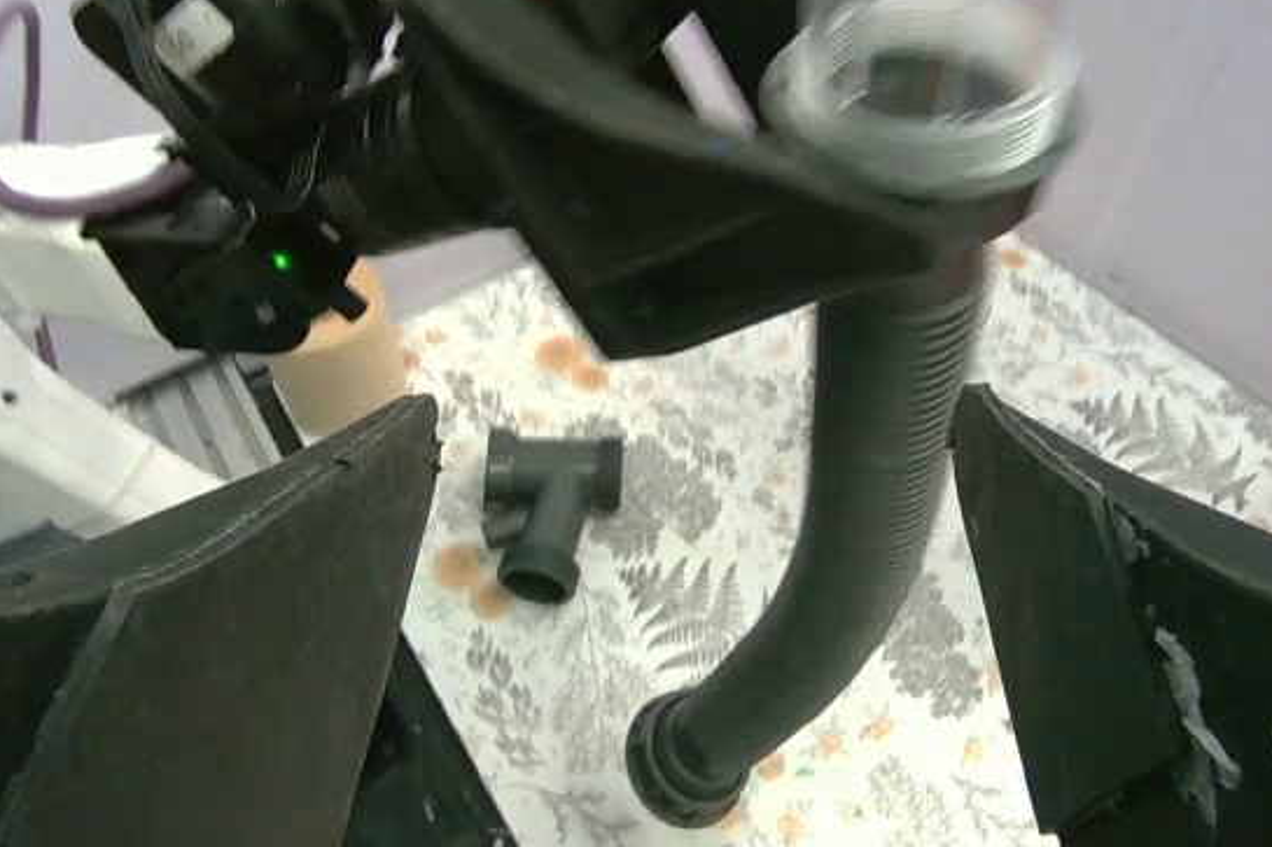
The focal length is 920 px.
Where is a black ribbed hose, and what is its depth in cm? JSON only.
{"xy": [892, 344], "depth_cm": 23.3}
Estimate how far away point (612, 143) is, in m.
0.189
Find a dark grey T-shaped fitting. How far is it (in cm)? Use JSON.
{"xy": [544, 484], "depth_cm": 68.6}
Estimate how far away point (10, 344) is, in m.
0.440
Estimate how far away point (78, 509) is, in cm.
46.1
